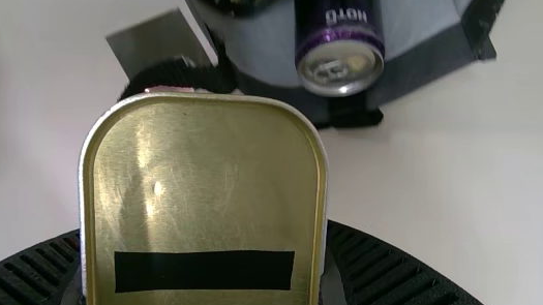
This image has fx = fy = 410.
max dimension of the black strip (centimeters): 4
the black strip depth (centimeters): 9
